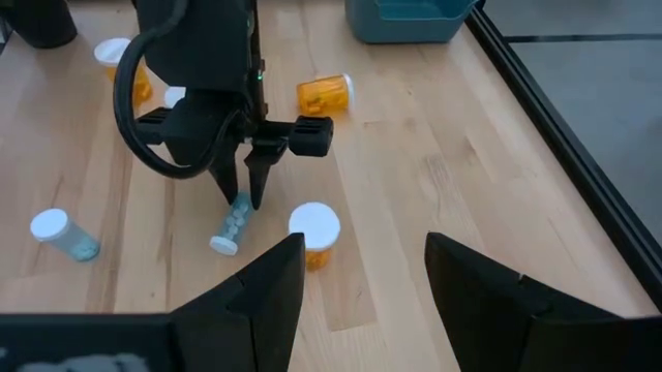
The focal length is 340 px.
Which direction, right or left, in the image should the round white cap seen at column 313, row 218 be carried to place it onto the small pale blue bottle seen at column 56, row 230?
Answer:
left
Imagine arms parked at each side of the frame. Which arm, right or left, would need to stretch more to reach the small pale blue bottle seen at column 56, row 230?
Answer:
right
